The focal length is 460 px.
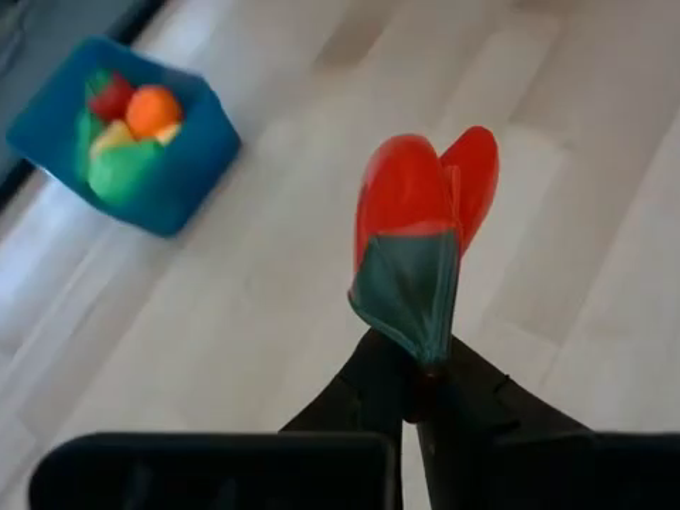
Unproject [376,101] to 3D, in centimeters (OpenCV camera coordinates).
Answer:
(2.9, -12.1, 36.1)

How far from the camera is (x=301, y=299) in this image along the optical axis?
309 mm

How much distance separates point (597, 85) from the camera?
0.303 meters

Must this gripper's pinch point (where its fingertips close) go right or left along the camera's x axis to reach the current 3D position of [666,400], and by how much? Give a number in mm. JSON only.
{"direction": "right", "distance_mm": 152}

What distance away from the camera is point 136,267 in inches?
14.39

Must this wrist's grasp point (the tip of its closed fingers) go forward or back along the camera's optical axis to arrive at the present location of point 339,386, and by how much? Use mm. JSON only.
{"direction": "back", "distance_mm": 38}

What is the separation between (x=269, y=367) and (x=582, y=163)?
0.237 metres

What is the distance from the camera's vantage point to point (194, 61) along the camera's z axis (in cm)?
45.6

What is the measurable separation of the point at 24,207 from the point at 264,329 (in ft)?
0.988

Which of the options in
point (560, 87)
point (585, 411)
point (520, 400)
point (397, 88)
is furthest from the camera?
point (397, 88)

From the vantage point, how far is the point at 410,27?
378 millimetres

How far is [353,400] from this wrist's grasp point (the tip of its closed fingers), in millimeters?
44

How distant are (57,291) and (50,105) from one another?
0.176 m

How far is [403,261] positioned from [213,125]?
305 mm

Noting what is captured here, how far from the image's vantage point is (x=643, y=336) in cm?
24.1

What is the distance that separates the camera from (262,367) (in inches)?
11.56

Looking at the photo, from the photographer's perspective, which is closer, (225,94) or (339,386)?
(339,386)

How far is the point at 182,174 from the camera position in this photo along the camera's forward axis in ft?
1.160

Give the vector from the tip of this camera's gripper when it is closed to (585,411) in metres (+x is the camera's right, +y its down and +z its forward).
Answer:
(0.115, 0.061, 0.123)

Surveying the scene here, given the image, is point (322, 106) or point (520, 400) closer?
point (520, 400)

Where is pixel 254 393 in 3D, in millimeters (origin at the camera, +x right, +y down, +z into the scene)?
(-54, 87, 287)

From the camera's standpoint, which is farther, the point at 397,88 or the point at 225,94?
the point at 225,94

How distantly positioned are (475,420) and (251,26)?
471 millimetres

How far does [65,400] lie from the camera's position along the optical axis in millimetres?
326

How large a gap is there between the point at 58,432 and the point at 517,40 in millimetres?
432

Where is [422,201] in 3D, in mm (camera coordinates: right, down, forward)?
(17, -11, 96)

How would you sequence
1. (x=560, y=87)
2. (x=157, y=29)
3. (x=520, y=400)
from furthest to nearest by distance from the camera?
(x=157, y=29)
(x=560, y=87)
(x=520, y=400)
